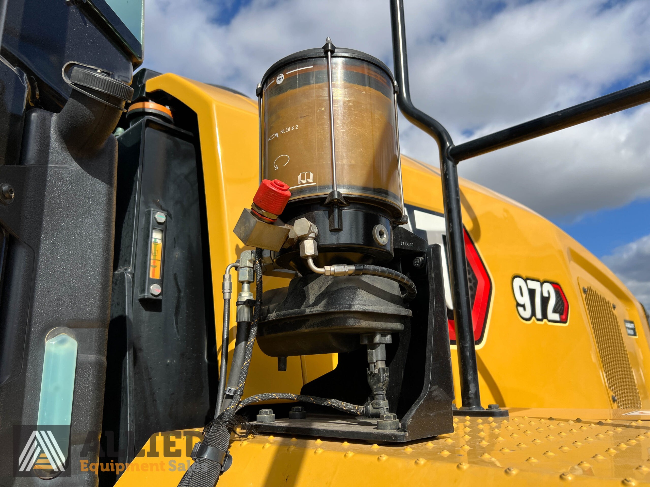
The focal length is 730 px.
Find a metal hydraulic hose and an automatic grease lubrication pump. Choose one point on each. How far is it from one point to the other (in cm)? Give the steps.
Metal hydraulic hose: at (225, 336), depth ≈ 95.5 cm
Automatic grease lubrication pump: at (336, 265), depth ≈ 88.0 cm
Offset in the image plane ≈ 17.4 cm
Depth offset = 95.5 − 88.0 = 7.5 cm
Total distance = √(offset in the image plane² + depth offset²) = √(17.4² + 7.5²) = 18.9 cm
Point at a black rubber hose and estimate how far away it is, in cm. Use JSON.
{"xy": [303, 400], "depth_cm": 92.3}
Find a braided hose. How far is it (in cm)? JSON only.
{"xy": [389, 276], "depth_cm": 90.0}
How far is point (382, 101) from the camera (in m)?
0.987
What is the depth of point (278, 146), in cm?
96.0
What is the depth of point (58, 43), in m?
0.816
